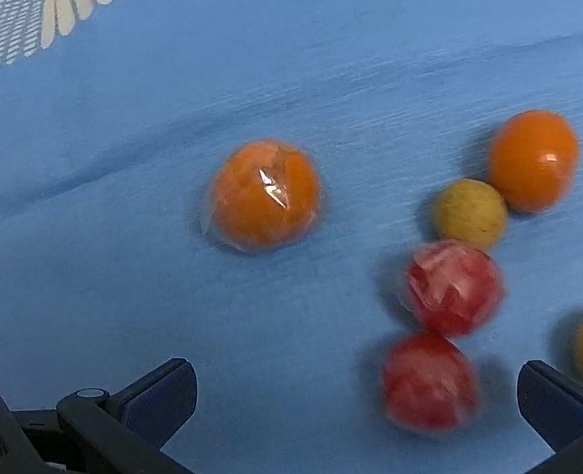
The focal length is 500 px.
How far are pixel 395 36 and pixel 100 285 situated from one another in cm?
16.8

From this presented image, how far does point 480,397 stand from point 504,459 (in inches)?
0.90

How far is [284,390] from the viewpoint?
0.530ft

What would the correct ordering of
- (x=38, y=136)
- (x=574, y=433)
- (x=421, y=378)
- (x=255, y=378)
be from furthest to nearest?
(x=38, y=136) → (x=255, y=378) → (x=421, y=378) → (x=574, y=433)

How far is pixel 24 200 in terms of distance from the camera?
0.213 m

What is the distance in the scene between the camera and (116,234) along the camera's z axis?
0.645 ft

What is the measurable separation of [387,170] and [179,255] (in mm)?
86

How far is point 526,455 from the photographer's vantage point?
138 millimetres

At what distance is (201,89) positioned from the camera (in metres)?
0.217

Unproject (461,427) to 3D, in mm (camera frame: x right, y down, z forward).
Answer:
(54, 63, 147)

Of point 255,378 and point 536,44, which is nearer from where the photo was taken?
point 255,378

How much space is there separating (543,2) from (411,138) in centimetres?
11.5

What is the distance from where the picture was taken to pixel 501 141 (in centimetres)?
16.2

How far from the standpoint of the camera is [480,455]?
0.141 metres

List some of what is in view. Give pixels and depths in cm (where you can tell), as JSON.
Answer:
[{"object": "film-wrapped orange", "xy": [264, 195]}, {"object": "blue cloth", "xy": [41, 212], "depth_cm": 20.8}, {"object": "yellow ball fruit", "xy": [468, 215], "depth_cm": 15.8}, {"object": "glossy orange", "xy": [534, 158], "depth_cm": 15.3}]

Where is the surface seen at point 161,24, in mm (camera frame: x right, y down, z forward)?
(-72, -111, 240)

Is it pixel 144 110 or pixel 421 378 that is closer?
pixel 421 378

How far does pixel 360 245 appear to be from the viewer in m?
0.177
